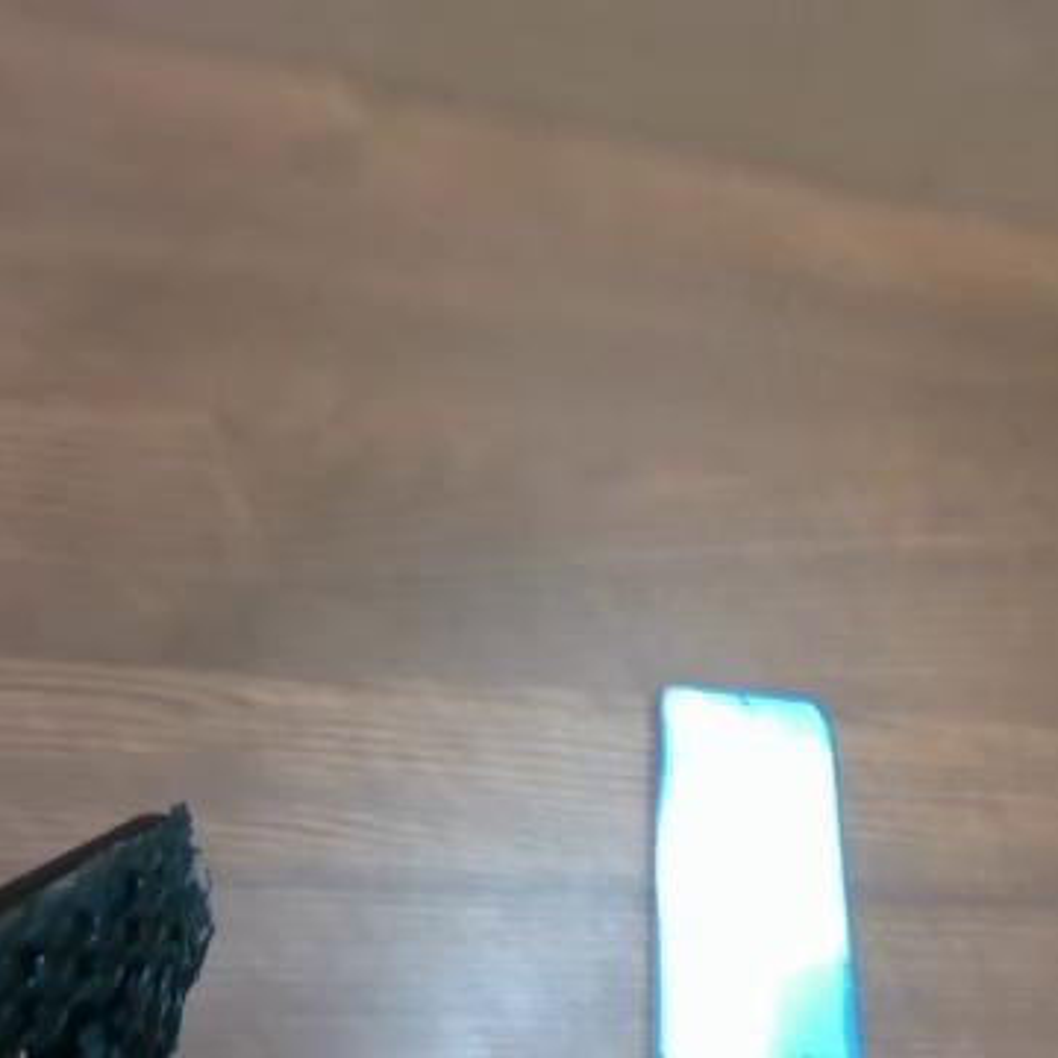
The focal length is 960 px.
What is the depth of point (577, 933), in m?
0.353
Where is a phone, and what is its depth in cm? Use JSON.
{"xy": [756, 985], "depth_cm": 35.8}
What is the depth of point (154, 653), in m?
0.364
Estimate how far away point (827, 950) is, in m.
0.373
